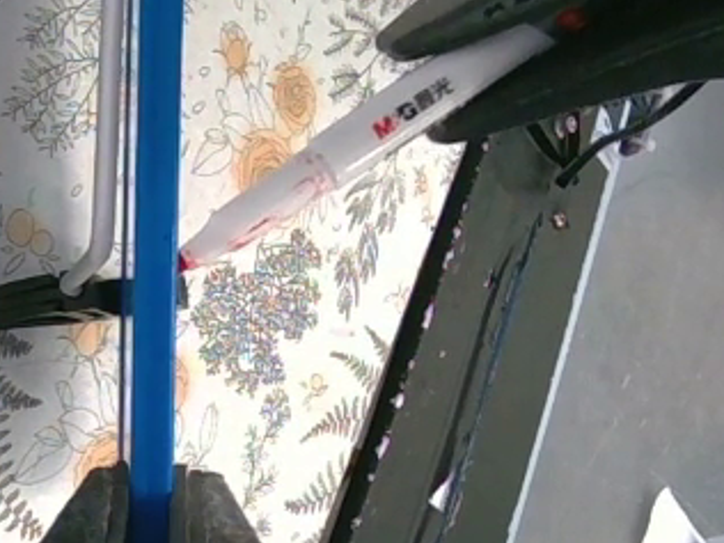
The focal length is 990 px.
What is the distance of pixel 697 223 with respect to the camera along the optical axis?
2.588 ft

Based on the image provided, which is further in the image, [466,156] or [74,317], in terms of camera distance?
[466,156]

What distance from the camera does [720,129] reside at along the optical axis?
83.1 cm

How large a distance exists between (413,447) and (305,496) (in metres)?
0.082

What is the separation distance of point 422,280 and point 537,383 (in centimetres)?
12.0

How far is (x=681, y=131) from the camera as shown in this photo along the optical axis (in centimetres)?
77.3

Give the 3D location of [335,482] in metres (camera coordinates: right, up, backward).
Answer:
(-0.013, -0.096, -0.447)

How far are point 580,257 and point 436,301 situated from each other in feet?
0.511

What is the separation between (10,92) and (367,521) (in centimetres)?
25.5

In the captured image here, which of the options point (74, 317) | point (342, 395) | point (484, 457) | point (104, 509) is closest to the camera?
point (104, 509)

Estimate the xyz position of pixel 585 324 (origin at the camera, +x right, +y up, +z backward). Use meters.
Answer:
(0.133, -0.034, -0.640)

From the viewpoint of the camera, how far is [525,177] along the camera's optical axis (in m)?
0.595

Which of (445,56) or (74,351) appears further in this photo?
(74,351)

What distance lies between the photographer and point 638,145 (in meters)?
0.704

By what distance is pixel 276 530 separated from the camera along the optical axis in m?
0.413

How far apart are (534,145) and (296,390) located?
0.249 metres

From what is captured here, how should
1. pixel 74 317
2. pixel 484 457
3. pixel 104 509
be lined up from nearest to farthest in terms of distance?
pixel 104 509, pixel 74 317, pixel 484 457

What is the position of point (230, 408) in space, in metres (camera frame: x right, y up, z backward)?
(-0.054, -0.056, -0.398)

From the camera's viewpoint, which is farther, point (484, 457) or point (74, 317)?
point (484, 457)

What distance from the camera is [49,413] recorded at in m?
0.328

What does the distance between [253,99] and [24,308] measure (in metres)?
0.152

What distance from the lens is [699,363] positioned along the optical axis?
77.5cm

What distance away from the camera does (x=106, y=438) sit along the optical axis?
34.7 cm
